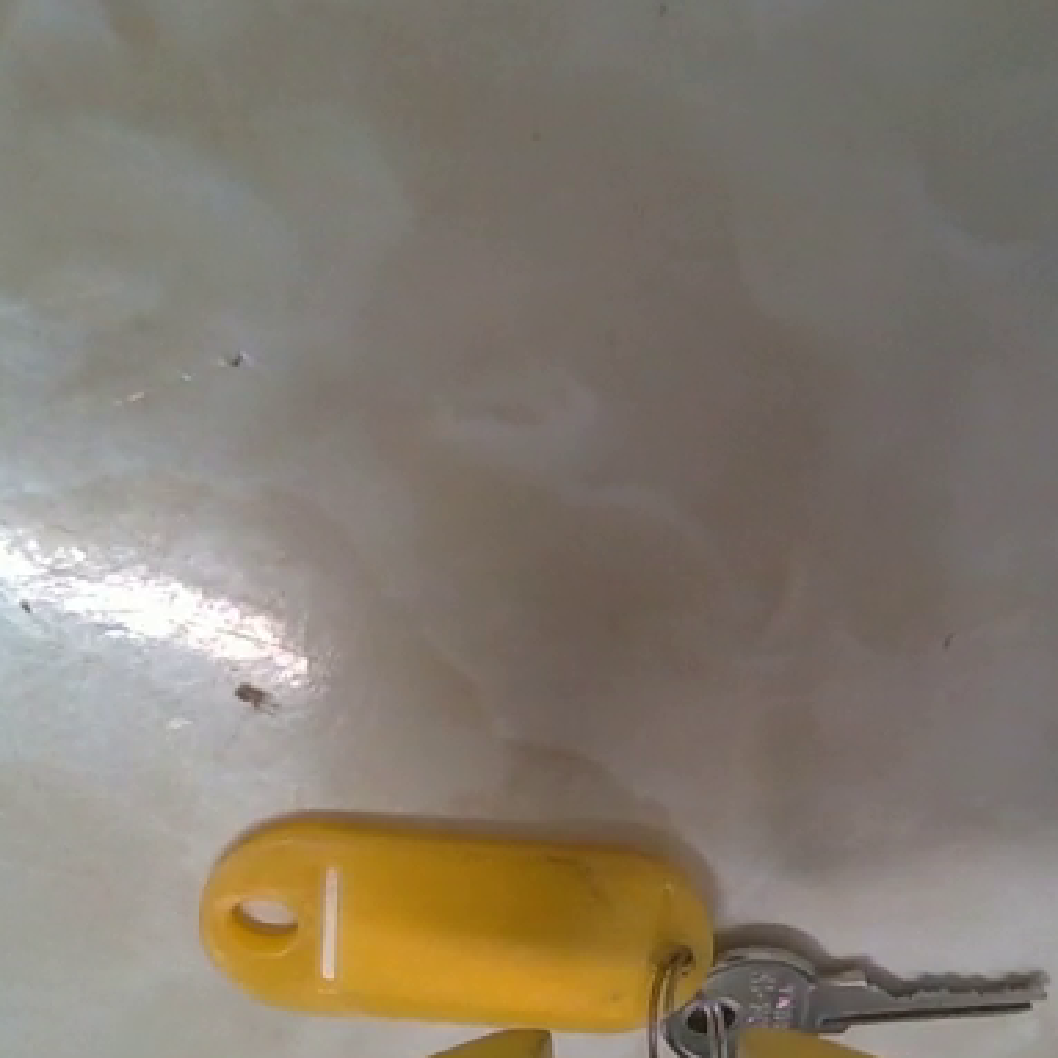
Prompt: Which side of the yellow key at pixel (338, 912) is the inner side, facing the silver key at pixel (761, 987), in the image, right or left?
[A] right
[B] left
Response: A

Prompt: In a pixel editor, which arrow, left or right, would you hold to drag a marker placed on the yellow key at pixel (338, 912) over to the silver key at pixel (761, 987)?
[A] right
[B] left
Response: A

